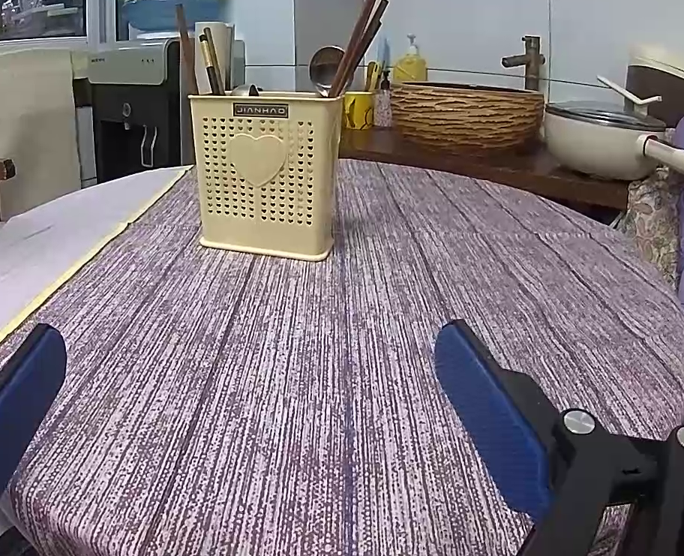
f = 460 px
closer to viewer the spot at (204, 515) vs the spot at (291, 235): spot at (204, 515)
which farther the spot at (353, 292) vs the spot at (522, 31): spot at (522, 31)
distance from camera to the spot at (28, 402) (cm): 8.1
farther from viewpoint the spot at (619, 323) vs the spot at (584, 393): spot at (619, 323)
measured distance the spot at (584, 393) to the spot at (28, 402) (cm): 30.1
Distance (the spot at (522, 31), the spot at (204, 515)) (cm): 133.3
